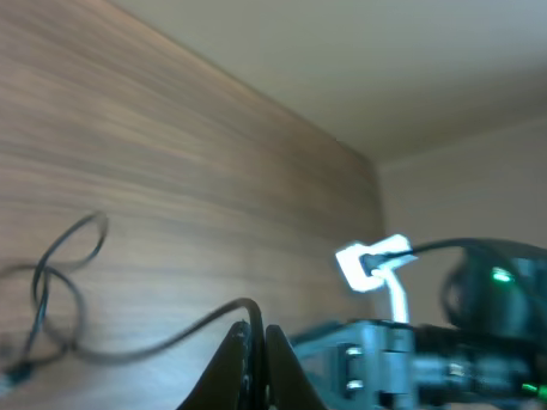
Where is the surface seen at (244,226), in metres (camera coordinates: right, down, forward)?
(-0.043, 0.031, 0.570)

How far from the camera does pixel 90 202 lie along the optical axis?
38.7 centimetres

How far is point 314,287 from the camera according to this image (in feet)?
2.227

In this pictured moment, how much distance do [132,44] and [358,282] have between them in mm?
397

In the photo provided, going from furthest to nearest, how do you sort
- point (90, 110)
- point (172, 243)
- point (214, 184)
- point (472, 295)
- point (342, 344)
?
point (214, 184) > point (172, 243) > point (90, 110) > point (472, 295) > point (342, 344)

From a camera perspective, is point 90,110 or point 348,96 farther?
point 348,96

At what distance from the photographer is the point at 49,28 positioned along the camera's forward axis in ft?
1.300

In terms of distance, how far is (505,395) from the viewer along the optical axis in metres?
0.279

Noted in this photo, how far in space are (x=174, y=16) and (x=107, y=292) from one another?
0.361 metres

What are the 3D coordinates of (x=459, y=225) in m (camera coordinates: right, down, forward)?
(0.436, 0.048, 0.926)

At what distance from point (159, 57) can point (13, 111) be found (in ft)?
0.719

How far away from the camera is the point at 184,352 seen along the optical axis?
43.5 centimetres

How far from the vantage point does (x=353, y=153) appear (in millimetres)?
966

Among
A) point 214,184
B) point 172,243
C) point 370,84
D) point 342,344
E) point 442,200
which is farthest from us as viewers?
point 442,200

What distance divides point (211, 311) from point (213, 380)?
1.426 ft

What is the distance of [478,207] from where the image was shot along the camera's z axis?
0.907 m

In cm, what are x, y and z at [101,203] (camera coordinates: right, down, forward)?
(-17.9, -0.1, 39.6)

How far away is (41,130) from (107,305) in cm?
18.1

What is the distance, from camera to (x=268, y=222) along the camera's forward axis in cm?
61.8

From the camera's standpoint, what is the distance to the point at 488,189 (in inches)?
35.36

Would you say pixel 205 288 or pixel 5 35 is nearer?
pixel 5 35

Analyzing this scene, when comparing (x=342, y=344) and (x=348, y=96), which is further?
(x=348, y=96)

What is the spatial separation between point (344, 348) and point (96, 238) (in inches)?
10.32
